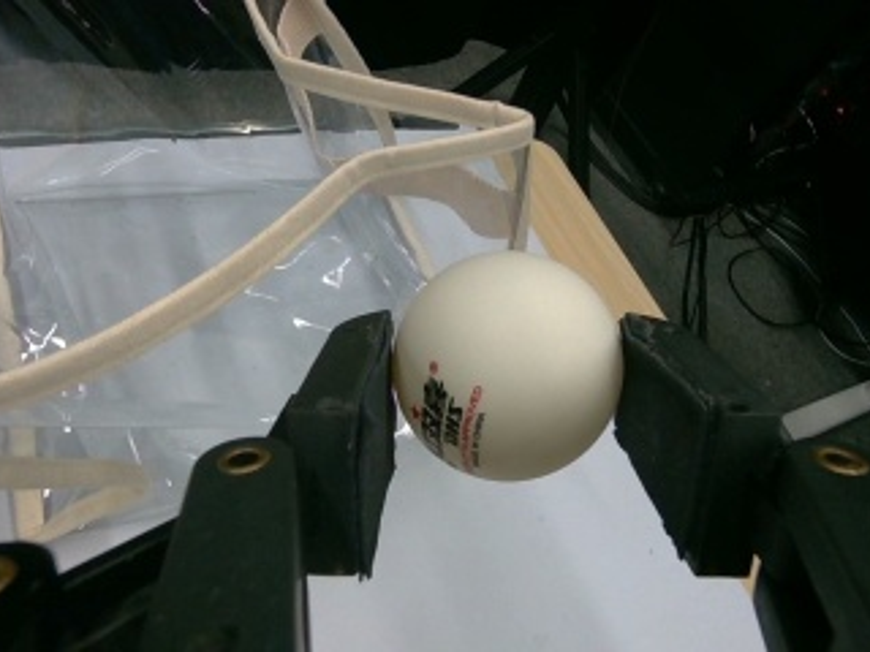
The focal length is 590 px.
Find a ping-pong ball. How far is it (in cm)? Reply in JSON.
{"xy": [504, 359], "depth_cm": 8.4}
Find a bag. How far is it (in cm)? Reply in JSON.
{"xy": [134, 264], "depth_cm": 34.9}
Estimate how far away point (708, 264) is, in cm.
156.3
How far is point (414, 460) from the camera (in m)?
0.34
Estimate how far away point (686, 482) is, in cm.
7.6
